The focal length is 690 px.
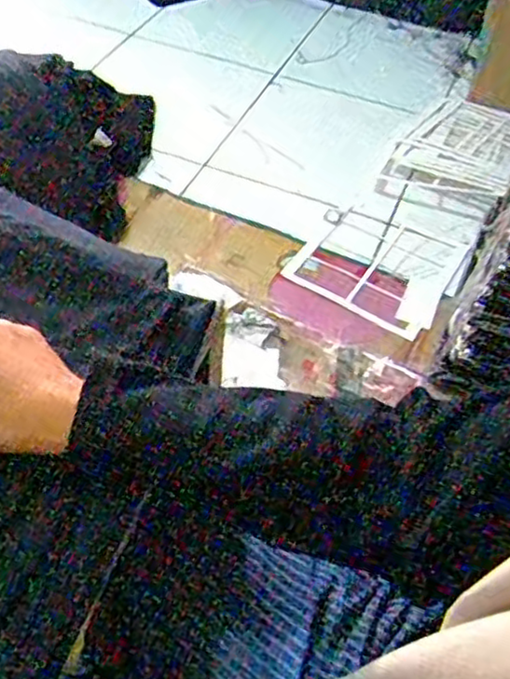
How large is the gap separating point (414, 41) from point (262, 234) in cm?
69.3

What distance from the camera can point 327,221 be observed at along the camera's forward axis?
1.025 m

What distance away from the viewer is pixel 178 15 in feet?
4.420

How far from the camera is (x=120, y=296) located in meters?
0.480

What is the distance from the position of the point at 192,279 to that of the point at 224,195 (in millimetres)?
195

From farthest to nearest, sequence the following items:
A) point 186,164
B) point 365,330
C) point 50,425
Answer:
point 186,164 → point 365,330 → point 50,425

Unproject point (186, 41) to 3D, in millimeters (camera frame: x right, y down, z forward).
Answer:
(-136, -590, 1340)

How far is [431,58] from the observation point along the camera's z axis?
54.13 inches

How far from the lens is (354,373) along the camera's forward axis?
83.6 cm

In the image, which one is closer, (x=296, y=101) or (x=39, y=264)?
(x=39, y=264)

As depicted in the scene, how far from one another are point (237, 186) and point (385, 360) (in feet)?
1.300

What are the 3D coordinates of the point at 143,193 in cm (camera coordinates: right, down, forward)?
(-16.7, -21.8, 101.4)

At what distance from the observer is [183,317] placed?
48.2 cm

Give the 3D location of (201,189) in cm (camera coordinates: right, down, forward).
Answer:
(-8.1, -23.0, 104.6)

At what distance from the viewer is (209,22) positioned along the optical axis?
1350mm

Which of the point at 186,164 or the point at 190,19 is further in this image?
the point at 190,19

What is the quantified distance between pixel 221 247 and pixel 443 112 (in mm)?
577

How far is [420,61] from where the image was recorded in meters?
1.366

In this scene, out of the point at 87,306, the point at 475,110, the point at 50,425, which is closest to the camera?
the point at 50,425

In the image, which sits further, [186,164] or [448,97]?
[448,97]

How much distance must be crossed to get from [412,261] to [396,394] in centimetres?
25.8

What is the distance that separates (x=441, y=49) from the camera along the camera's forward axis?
1.376 metres

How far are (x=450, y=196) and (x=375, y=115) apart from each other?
1.134ft
